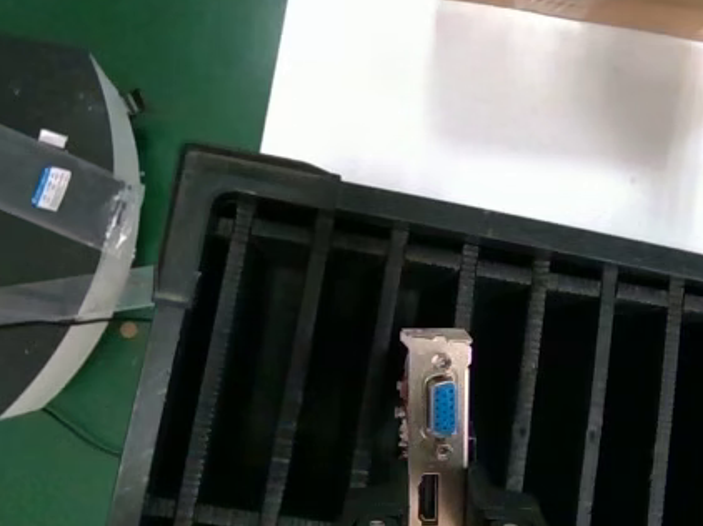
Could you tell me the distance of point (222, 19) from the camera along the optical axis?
1.190m

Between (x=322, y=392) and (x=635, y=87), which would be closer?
(x=322, y=392)

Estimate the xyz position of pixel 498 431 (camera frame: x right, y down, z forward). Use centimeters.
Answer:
(8.3, 9.5, 36.5)

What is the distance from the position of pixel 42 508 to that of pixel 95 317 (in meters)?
0.381

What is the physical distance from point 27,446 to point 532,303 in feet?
3.296

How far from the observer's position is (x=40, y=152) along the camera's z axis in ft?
2.956

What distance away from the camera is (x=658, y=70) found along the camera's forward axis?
49.4 centimetres

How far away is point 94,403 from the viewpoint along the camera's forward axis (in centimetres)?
110.9

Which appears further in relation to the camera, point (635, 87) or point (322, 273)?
point (635, 87)

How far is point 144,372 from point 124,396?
871 mm

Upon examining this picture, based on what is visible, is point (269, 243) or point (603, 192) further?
point (603, 192)

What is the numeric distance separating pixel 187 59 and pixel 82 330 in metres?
0.528

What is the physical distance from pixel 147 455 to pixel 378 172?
0.820 ft

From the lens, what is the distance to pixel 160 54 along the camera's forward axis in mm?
1173

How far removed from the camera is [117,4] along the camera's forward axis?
117.7cm

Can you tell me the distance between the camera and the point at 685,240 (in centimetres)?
47.8

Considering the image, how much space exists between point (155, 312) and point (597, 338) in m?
0.226

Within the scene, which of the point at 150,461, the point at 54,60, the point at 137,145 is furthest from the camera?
the point at 137,145

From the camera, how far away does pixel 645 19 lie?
474mm

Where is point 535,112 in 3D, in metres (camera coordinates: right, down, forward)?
(0.140, -0.114, 0.482)

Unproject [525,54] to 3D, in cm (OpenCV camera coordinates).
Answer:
(13.4, -16.1, 48.7)

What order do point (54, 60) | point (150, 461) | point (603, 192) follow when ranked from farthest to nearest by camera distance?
point (54, 60) → point (603, 192) → point (150, 461)

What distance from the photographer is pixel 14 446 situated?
1.090 metres
